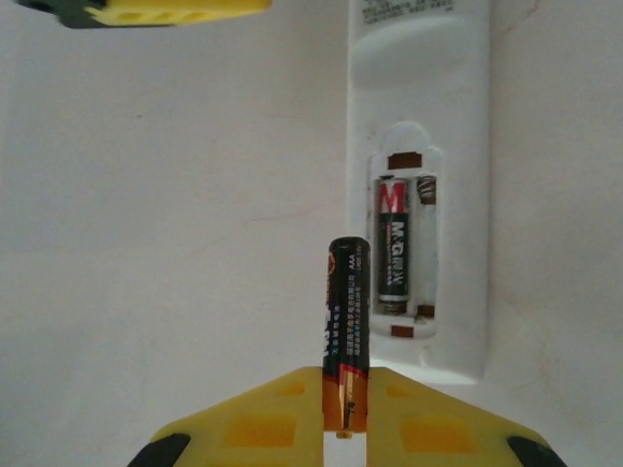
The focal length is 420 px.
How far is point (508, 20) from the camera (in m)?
0.141
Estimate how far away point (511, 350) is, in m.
0.140
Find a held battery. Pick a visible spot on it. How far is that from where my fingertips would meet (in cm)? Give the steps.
Where the fingertips would meet: at (347, 390), depth: about 9.4 cm
Held battery: at (348, 325), depth: about 9.1 cm
Ahead = object depth - fingertip depth = 9.1 - 9.4 = -0.3 cm
Right of the fingertips: about 0.0 cm
Down from the fingertips: about -1.5 cm
Distance = sqrt(ahead^2 + right^2 + down^2) = sqrt((-0.3)^2 + 0.0^2 + (-1.5)^2) = 1.5 cm
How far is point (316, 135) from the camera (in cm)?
17.6
